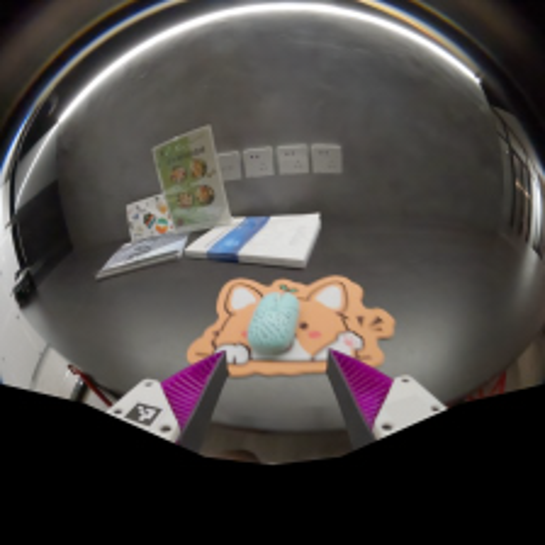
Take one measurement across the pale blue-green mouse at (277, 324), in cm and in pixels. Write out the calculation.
Actual size ≈ 5.7 cm
Opposite edges: (249, 324), (295, 324)
Size in the image = 295 − 249 = 46 px
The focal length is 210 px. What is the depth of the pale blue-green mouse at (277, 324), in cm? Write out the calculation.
Distance = focal length × actual size ÷ size in the image = 210 × 5.7 ÷ 46 = 26.0 cm
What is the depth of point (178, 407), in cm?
8.2
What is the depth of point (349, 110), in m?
0.462
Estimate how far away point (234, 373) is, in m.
0.226
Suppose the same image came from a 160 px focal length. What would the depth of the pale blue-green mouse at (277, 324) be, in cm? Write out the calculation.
Distance = focal length × actual size ÷ size in the image = 160 × 5.7 ÷ 46 = 19.8 cm
